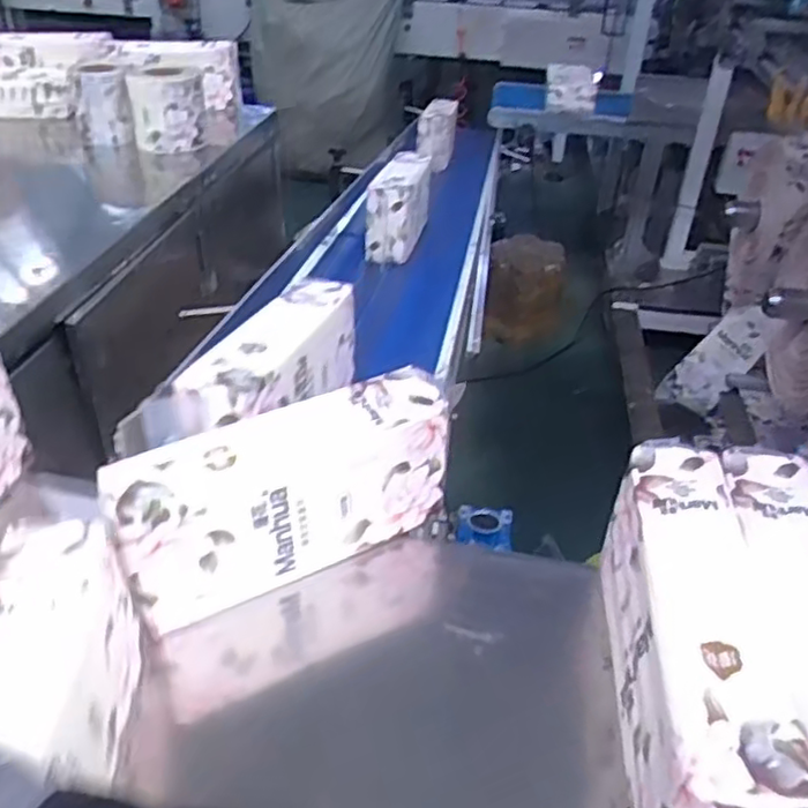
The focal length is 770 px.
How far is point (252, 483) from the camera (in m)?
0.746
